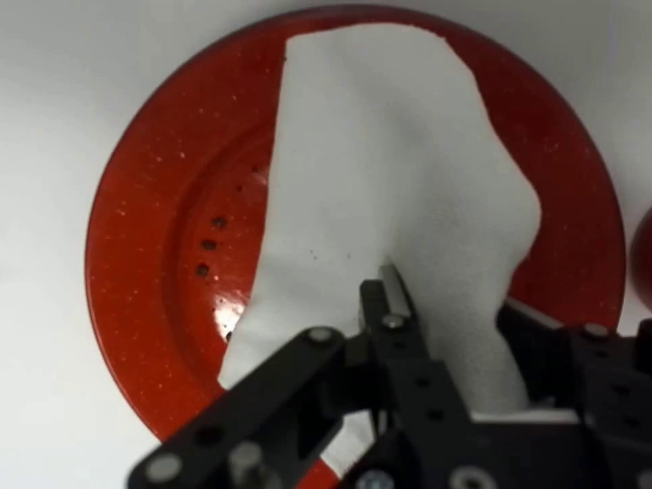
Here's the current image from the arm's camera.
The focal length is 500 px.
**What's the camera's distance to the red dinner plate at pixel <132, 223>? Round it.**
24 centimetres

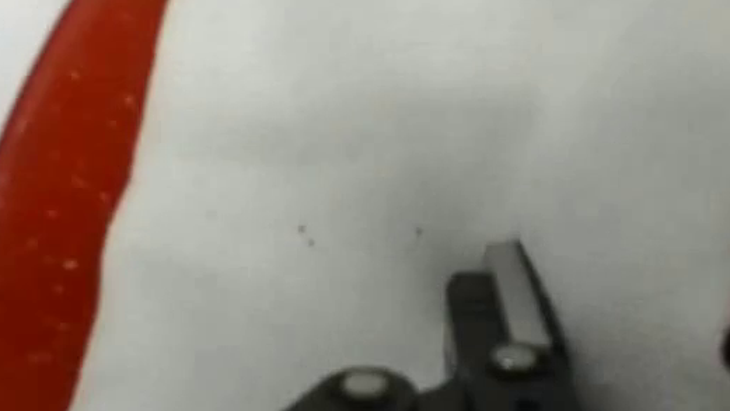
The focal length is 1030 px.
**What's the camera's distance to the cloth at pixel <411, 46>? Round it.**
16 centimetres

